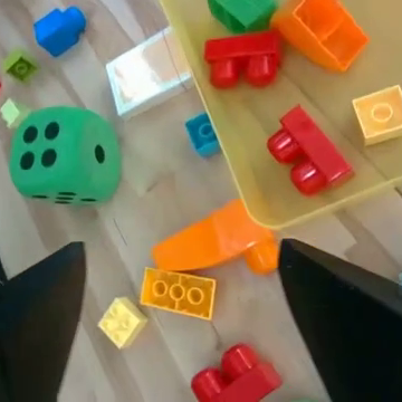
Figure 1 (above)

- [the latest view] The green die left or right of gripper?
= left
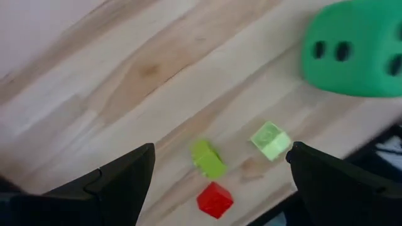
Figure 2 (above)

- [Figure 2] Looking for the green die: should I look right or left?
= right
